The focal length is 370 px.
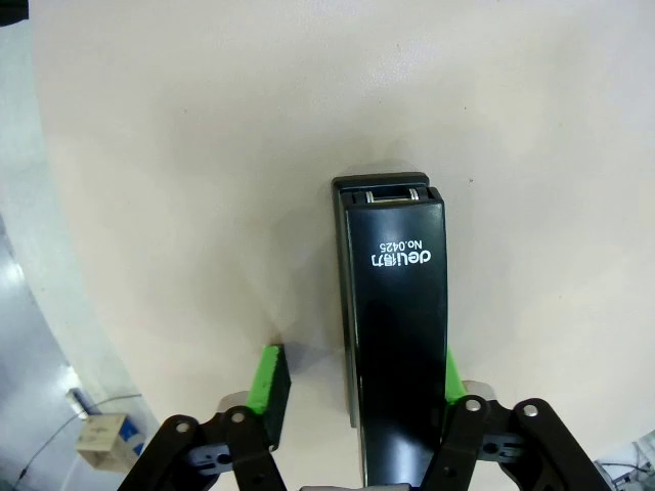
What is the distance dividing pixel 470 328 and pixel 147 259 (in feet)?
0.457

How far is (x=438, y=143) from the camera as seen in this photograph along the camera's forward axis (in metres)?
0.122

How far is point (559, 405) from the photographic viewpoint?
0.540 feet

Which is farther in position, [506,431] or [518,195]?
[518,195]

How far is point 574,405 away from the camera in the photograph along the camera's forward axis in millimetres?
165

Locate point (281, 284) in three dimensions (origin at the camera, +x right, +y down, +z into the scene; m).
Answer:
(-0.018, 0.013, 0.144)

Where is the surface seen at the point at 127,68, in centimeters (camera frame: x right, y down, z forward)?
(-7.6, -7.0, 11.5)

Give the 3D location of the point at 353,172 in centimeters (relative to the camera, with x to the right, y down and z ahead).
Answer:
(0.9, -2.8, 12.8)

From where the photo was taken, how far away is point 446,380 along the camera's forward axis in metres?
0.112

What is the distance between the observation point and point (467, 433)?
84 millimetres

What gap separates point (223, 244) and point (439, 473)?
108mm

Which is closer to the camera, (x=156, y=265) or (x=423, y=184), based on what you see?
(x=423, y=184)

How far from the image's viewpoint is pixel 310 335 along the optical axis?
15.1 centimetres

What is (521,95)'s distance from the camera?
11.3 cm

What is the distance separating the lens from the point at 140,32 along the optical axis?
0.110m

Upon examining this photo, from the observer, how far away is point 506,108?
11.5cm

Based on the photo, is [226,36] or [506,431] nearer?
[506,431]

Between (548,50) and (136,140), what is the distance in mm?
159

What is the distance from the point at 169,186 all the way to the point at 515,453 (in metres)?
0.149

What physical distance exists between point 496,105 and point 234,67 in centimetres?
9.3

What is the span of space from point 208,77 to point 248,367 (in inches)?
4.82
